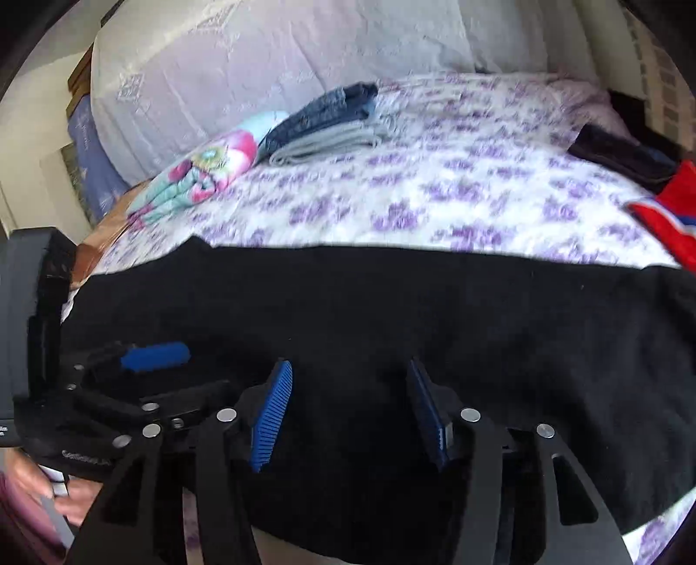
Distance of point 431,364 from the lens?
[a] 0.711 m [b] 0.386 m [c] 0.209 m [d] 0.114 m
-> d
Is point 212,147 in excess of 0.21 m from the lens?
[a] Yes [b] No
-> a
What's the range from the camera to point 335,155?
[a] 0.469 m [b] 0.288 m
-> a
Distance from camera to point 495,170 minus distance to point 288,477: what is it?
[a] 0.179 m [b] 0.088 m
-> a
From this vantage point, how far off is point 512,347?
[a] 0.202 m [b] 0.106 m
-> b
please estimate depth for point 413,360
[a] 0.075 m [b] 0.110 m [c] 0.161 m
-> b
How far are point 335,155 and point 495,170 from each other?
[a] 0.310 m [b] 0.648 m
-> a
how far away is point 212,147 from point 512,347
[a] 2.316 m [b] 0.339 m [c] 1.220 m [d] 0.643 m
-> d
